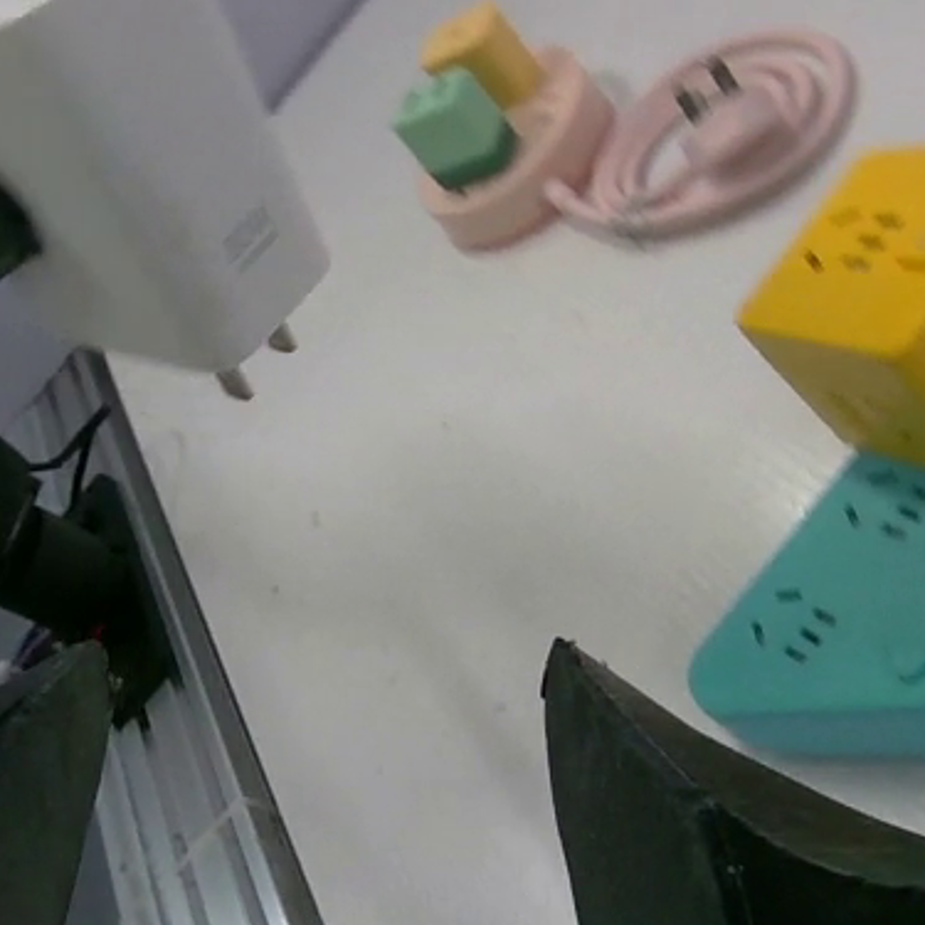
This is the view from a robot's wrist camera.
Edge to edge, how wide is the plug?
~4.5 cm
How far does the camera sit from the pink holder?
~46.1 cm
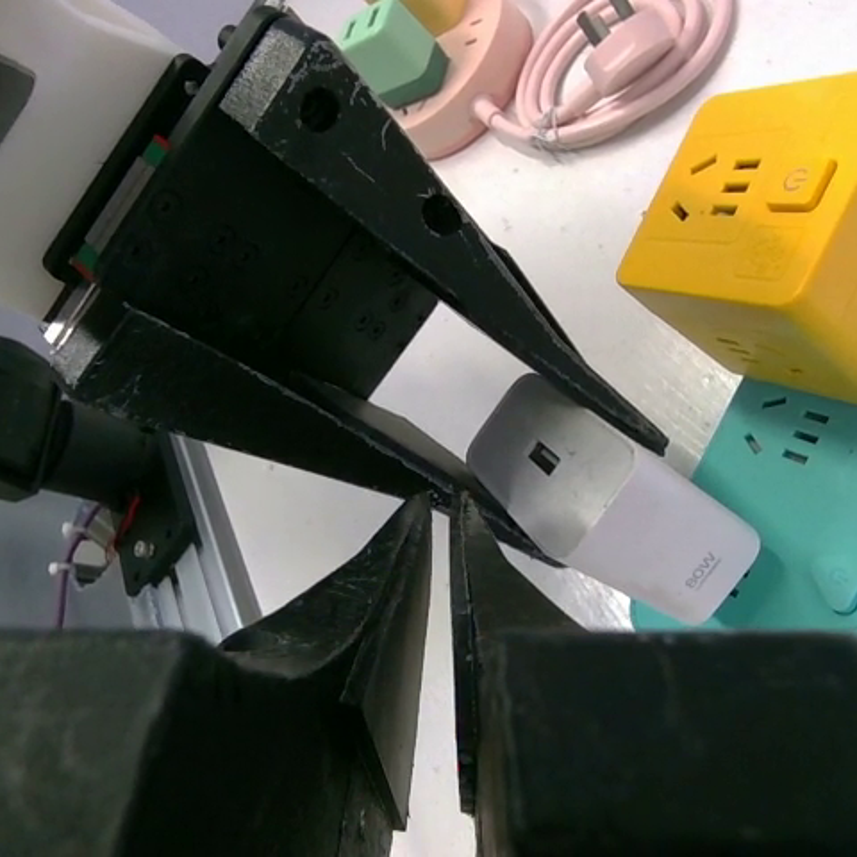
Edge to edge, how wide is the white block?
~3.1 cm
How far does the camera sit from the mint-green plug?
~35.2 cm
